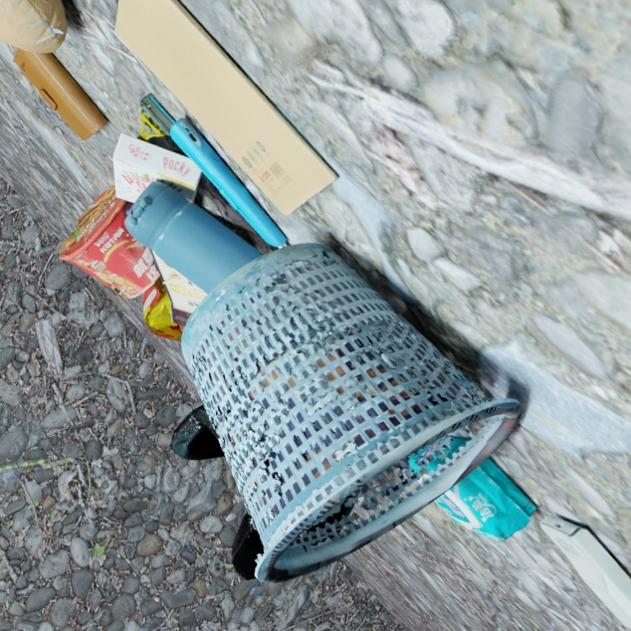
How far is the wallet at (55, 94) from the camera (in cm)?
107.3
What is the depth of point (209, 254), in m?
0.83
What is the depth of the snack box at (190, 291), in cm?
97.9
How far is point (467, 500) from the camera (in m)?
0.84
